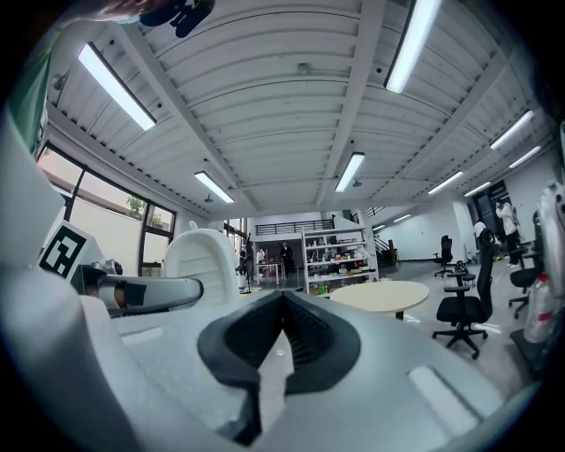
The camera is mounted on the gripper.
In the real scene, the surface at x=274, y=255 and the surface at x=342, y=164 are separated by 14 feet, point to point.
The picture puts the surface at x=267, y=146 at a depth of 6 feet.
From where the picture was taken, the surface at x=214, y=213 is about 14 feet away.
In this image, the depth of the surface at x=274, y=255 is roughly 18 feet.
